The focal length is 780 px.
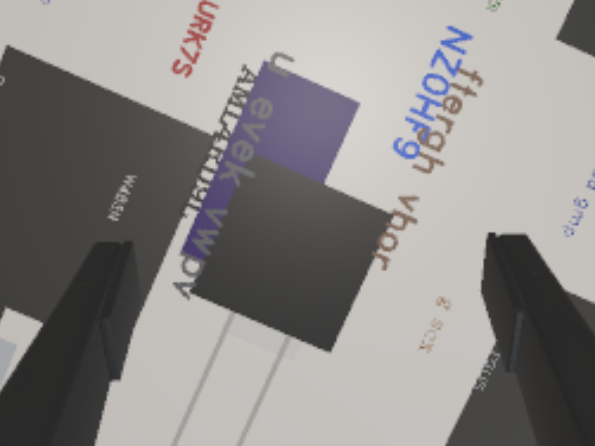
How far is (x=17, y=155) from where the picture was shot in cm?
19.0

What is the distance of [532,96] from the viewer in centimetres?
18.6

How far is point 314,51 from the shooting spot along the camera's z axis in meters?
0.18

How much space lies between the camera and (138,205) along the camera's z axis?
19.3 centimetres

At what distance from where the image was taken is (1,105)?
0.19 meters

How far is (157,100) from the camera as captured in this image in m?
0.19

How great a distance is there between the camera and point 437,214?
0.19m
